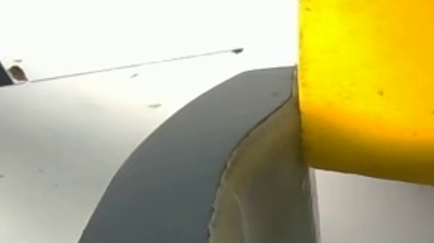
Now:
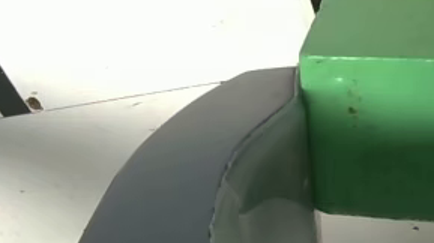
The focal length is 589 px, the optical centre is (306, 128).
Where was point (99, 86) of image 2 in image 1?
[93, 53]
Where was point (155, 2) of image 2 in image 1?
out of view
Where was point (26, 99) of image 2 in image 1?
[8, 68]
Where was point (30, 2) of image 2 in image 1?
out of view
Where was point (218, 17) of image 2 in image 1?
out of view
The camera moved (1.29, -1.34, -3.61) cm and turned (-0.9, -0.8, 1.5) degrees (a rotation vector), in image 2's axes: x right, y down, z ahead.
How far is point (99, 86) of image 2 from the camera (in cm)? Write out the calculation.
Same point in image 1: (93, 53)
Lens distortion: small
Without the rotation = (93, 53) rotated by (0.9, 0.8, -1.5) degrees = (100, 49)
Shift in y = 49 - 86 = -37 px
Pixels from centre = 49 - 128 = -79 px
Depth = (focal length · move down - pixels from centre · move ahead) / shift = (589 · (-1.34) - (-79) · (-3.61)) / (-37) = (-789.26 - 285.19) / (-37) = -1074.45 / (-37) = 29.0 cm
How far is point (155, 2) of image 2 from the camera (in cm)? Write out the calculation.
Same point in image 1: out of view, so can't triangulate
Depth by eye ≈ 25.9 cm
